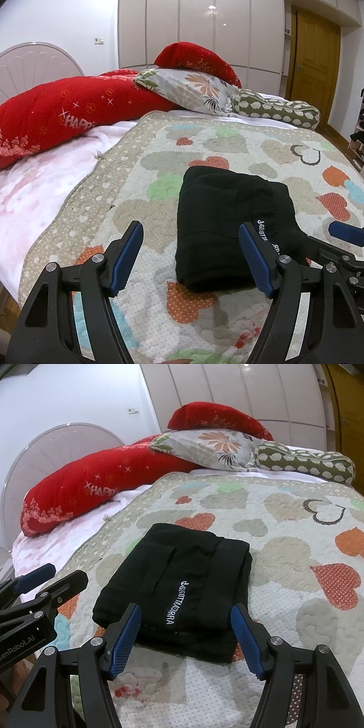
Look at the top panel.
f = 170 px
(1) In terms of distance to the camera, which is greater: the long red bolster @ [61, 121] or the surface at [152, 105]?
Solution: surface at [152, 105]
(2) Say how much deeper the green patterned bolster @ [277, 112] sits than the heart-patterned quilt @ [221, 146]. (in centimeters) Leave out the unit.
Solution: 15.6
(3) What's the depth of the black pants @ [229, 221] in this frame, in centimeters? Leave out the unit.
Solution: 21.1
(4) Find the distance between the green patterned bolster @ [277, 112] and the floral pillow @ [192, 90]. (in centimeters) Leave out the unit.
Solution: 36.9
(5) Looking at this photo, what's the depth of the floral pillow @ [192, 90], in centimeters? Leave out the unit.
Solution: 62.2
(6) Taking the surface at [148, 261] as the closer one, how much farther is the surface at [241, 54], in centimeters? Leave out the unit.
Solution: 132.6
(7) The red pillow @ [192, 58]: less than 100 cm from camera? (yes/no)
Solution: Yes
